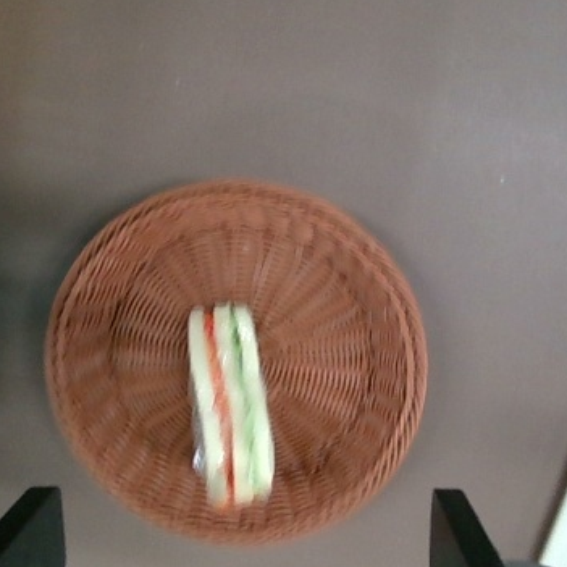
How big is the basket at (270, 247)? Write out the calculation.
Real size ≈ 29.1 cm
Edge pixels: (46, 362), (425, 362)
Size in the image = 425 − 46 = 379 px
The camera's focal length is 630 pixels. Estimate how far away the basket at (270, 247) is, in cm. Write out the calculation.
Distance = focal length × real size ÷ size in the image = 630 × 29.1 ÷ 379 = 48.4 cm
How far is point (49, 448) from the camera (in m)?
0.555
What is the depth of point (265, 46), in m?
0.480
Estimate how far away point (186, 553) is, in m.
0.575
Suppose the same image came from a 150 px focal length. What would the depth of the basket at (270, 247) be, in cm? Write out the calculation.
Distance = focal length × real size ÷ size in the image = 150 × 29.1 ÷ 379 = 11.5 cm
